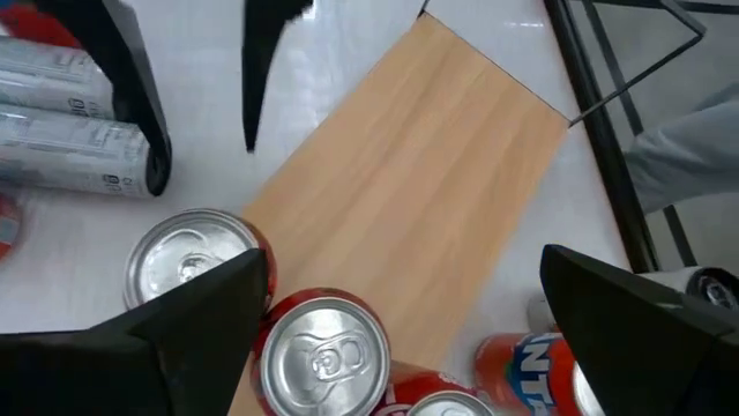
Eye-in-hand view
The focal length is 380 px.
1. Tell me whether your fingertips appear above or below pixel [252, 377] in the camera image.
above
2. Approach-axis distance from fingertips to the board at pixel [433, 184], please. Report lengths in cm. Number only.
22.7
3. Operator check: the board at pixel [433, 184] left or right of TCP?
right
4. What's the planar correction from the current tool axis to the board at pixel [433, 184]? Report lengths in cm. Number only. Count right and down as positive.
4.6, 4.2
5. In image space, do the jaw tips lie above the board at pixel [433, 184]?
no
